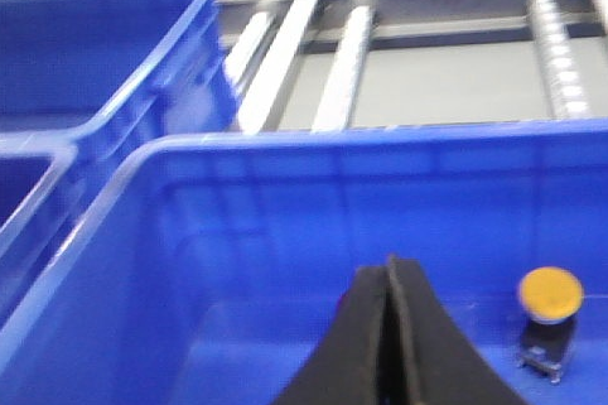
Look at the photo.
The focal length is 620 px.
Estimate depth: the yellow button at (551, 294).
40.2 cm
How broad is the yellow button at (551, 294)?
3.7 cm
